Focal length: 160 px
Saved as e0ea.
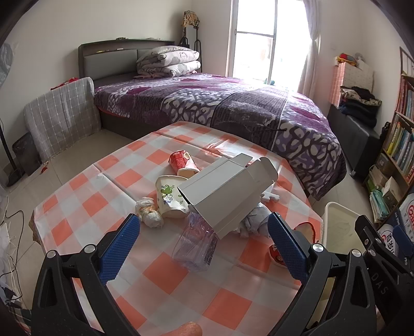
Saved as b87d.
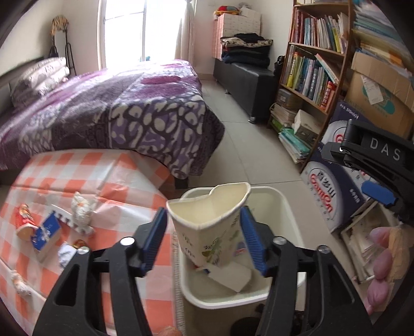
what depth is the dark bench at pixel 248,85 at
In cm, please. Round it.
102
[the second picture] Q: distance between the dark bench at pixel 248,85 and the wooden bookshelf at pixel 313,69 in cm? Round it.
52
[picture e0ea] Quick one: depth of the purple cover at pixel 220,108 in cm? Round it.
61
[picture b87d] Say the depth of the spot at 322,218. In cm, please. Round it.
57
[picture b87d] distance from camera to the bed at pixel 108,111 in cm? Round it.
38
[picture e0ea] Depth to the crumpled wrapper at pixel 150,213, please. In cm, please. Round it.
26
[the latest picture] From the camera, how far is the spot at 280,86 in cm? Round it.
87
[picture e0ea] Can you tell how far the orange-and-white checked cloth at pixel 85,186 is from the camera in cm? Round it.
33
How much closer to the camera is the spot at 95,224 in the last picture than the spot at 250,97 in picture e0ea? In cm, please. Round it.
51
